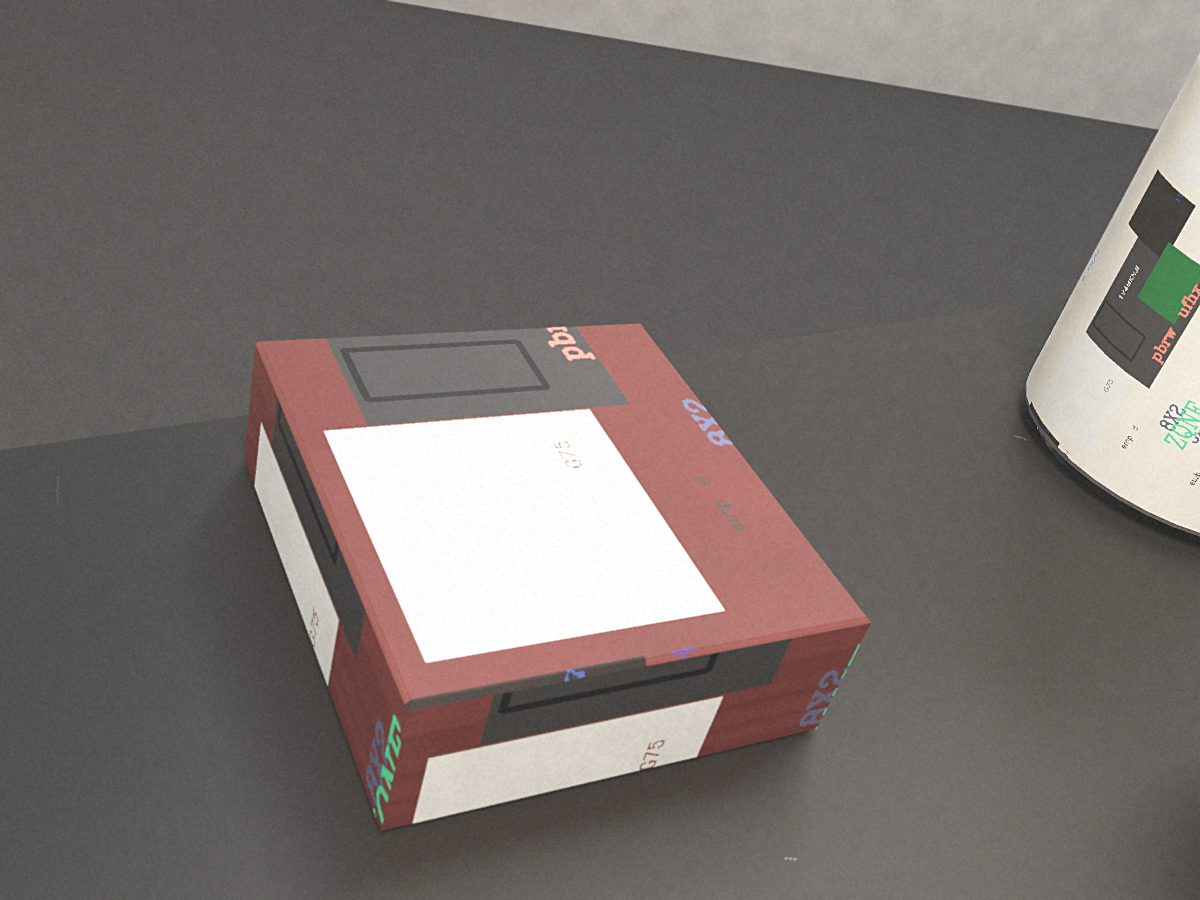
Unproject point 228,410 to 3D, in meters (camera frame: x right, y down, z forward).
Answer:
(-0.407, -0.043, 1.412)

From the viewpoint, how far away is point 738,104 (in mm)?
2518

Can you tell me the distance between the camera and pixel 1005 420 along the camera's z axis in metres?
0.31

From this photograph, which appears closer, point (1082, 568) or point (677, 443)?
point (677, 443)

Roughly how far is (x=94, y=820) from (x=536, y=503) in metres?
0.08

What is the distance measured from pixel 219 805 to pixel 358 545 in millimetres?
40

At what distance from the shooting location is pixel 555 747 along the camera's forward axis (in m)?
0.18

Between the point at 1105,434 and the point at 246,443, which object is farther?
the point at 1105,434

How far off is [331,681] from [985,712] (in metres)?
0.12

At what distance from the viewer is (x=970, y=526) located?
0.893 feet

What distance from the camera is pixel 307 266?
168.1 centimetres

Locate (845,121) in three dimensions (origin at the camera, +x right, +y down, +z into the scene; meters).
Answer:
(0.493, -0.660, 2.587)

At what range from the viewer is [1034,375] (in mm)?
312

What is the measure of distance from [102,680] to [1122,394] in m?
0.21

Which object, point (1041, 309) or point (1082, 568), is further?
point (1041, 309)

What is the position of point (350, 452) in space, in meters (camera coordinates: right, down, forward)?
(-0.039, 0.000, 0.200)

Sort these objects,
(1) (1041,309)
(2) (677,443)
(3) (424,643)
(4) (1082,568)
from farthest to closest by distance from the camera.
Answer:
(1) (1041,309) > (4) (1082,568) > (2) (677,443) > (3) (424,643)

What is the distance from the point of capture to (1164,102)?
3007 millimetres

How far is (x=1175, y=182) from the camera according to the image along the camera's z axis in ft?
0.87

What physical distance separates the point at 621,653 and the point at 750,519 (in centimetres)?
4.2

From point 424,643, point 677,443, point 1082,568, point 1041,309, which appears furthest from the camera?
point 1041,309

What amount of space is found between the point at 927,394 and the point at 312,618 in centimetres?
17.1

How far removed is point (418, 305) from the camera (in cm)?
167.1
